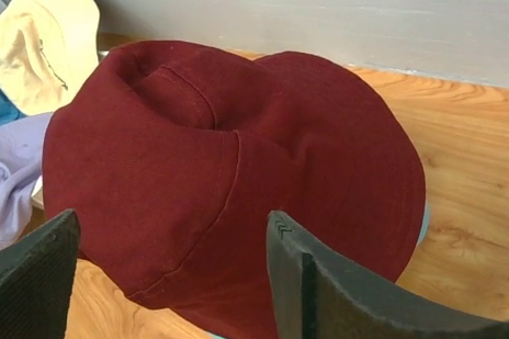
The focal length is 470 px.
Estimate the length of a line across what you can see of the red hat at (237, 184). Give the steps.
Actual size ≈ 21.4 cm
Edge pixels: (55, 113), (411, 252)
Size in pixels = sqrt((411 - 55)^2 + (252 - 113)^2) = 382 px
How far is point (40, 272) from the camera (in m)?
0.109
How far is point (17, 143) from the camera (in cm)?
62.5
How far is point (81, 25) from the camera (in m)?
0.622
